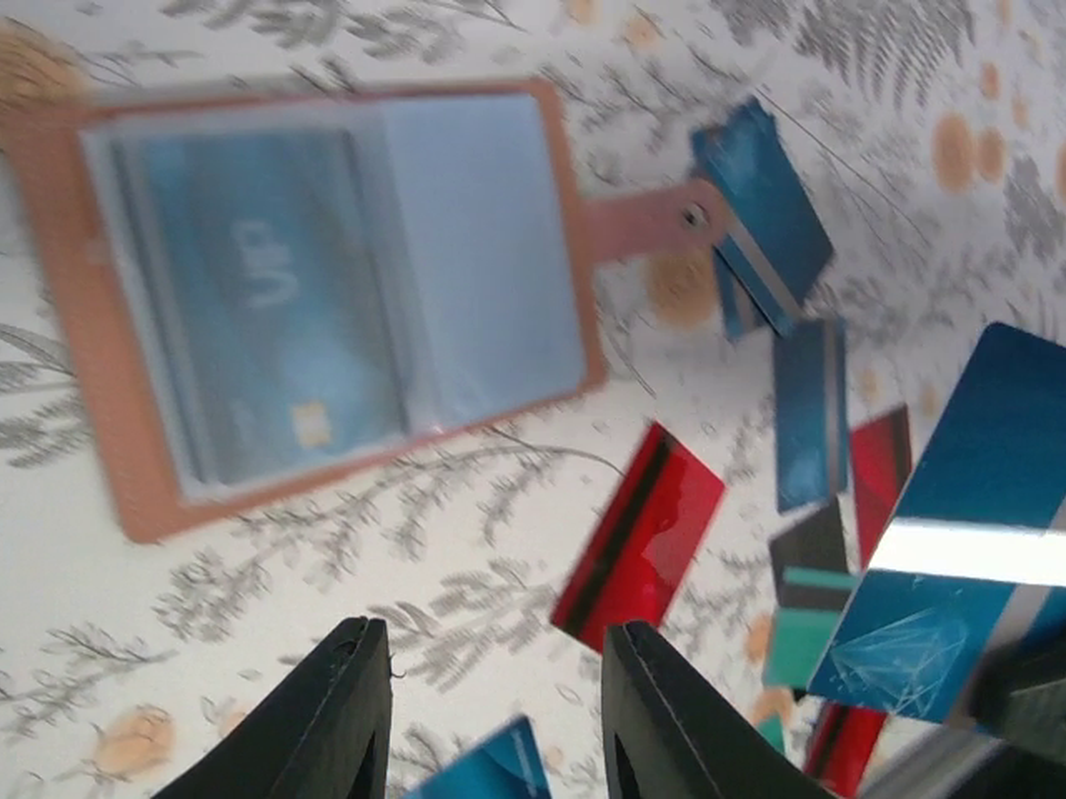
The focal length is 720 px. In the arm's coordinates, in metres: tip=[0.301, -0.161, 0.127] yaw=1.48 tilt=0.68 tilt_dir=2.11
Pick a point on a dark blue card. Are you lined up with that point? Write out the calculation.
Dark blue card: at (773, 203)
Spot straight below the gripper: (267, 509)
Gap right in the image ≈ 0.217 m
Gap up in the image ≈ 0.103 m
Image right, in the arm's axes = (cos(yaw), sin(yaw)) = (cos(1.48), sin(1.48)) = (0.091, 0.996)
Image up, in the arm's axes = (-sin(yaw), cos(yaw)) = (-0.996, 0.091)
Move = gap right · image right + gap up · image up = 0.217 · (0.091, 0.996) + 0.103 · (-0.996, 0.091) = (-0.083, 0.226) m
Target = tip + move = (0.301, -0.161) + (-0.083, 0.226) = (0.218, 0.065) m
Distance to move = √((-0.083)² + 0.226²) = 0.241 m
Lined up (within 0.02 m)? 0.241 ≥ 0.02, so no
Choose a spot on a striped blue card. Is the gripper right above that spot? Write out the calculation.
Striped blue card: at (1003, 500)
Spot straight below the gripper: (267, 509)
Gap right in the image ≈ 0.117 m
Gap up in the image ≈ 0.009 m
Image right, in the arm's axes = (cos(yaw), sin(yaw)) = (cos(1.48), sin(1.48)) = (0.091, 0.996)
Image up, in the arm's axes = (-sin(yaw), cos(yaw)) = (-0.996, 0.091)
Move = gap right · image right + gap up · image up = 0.117 · (0.091, 0.996) + 0.009 · (-0.996, 0.091) = (0.002, 0.117) m
Target = tip + move = (0.301, -0.161) + (0.002, 0.117) = (0.303, -0.044) m
Distance to move = √(0.002² + 0.117²) = 0.117 m
Lined up (within 0.02 m)? 0.117 ≥ 0.02, so no
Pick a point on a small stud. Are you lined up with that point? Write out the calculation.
Small stud: at (692, 213)
Spot straight below the gripper: (267, 509)
Gap right in the image ≈ 0.163 m
Gap up in the image ≈ 0.093 m
Image right, in the arm's axes = (cos(yaw), sin(yaw)) = (cos(1.48), sin(1.48)) = (0.091, 0.996)
Image up, in the arm's axes = (-sin(yaw), cos(yaw)) = (-0.996, 0.091)
Move = gap right · image right + gap up · image up = 0.163 · (0.091, 0.996) + 0.093 · (-0.996, 0.091) = (-0.078, 0.171) m
Target = tip + move = (0.301, -0.161) + (-0.078, 0.171) = (0.223, 0.010) m
Distance to move = √((-0.078)² + 0.171²) = 0.188 m
Lined up (within 0.02 m)? 0.188 ≥ 0.02, so no
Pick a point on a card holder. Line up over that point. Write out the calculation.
Card holder: at (57, 200)
Spot straight below the gripper: (267, 509)
Gap right in the image ≈ -0.045 m
Gap up in the image ≈ 0.078 m
Image right, in the arm's axes = (cos(yaw), sin(yaw)) = (cos(1.48), sin(1.48)) = (0.091, 0.996)
Image up, in the arm's axes = (-sin(yaw), cos(yaw)) = (-0.996, 0.091)
Move = gap right · image right + gap up · image up = -0.045 · (0.091, 0.996) + 0.078 · (-0.996, 0.091) = (-0.082, -0.038) m
Target = tip + move = (0.301, -0.161) + (-0.082, -0.038) = (0.219, -0.199) m
Distance to move = √((-0.082)² + (-0.038)²) = 0.090 m
Lined up already (within 0.02 m)? 0.090 ≥ 0.02, so no
